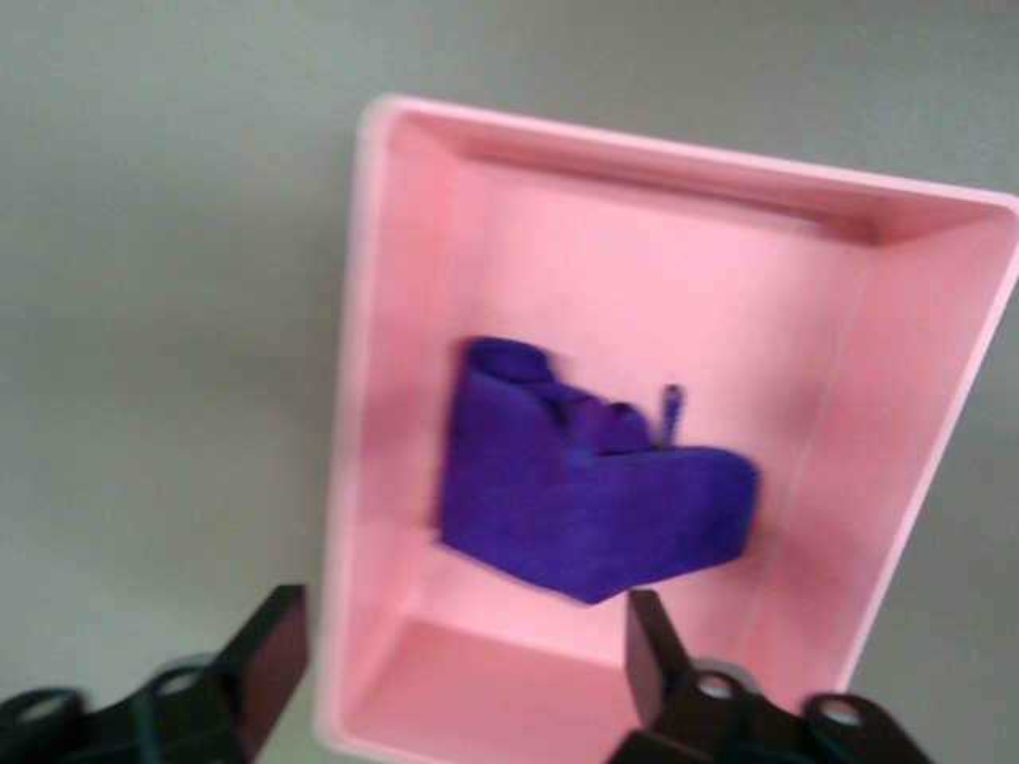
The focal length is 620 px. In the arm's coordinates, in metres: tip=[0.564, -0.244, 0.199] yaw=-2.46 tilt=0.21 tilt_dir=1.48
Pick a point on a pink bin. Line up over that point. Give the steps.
Pink bin: pixel (819, 303)
Where the gripper would land: (537, 412)
Error right in the image ≈ 0.146 m
Error up in the image ≈ 0.054 m
Image right, in the arm's axes = (cos(yaw), sin(yaw)) = (cos(-2.46), sin(-2.46)) = (-0.777, -0.630)
Image up, in the arm's axes = (-sin(yaw), cos(yaw)) = (0.630, -0.777)
Move = error right * image right + error up * image up = 0.146 * (-0.777, -0.630) + 0.054 * (0.630, -0.777) = (-0.079, -0.134) m
New position = tip + move = (0.564, -0.244) + (-0.079, -0.134) = (0.485, -0.378) m
Length of the move = sqrt((-0.079)^2 + (-0.134)^2) = 0.156 m
Lined up to begin with (within 0.02 m)? 0.156 >= 0.02, so no
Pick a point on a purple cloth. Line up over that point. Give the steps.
Purple cloth: pixel (564, 497)
Where the gripper would land: (537, 412)
Error right in the image ≈ 0.015 m
Error up in the image ≈ -0.043 m
Image right, in the arm's axes = (cos(yaw), sin(yaw)) = (cos(-2.46), sin(-2.46)) = (-0.777, -0.630)
Image up, in the arm's axes = (-sin(yaw), cos(yaw)) = (0.630, -0.777)
Move = error right * image right + error up * image up = 0.015 * (-0.777, -0.630) + (-0.043) * (0.630, -0.777) = (-0.039, 0.024) m
New position = tip + move = (0.564, -0.244) + (-0.039, 0.024) = (0.525, -0.220) m
Length of the move = sqrt((-0.039)^2 + 0.024^2) = 0.046 m
Lined up to begin with (within 0.02 m)? 0.046 >= 0.02, so no
